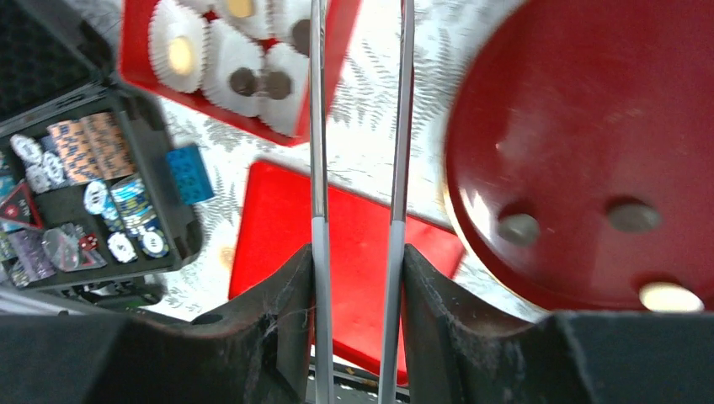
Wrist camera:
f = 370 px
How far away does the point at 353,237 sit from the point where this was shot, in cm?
Looks like 39.7 centimetres.
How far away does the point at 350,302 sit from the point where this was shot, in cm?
Looks like 42.1 centimetres.
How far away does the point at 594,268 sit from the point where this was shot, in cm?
Looks like 33.0 centimetres.
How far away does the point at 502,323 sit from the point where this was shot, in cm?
Looks like 6.9 centimetres.
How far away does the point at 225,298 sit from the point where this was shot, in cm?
Looks like 48.1 centimetres.
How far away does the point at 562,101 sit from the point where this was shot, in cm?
Looks like 30.1 centimetres.
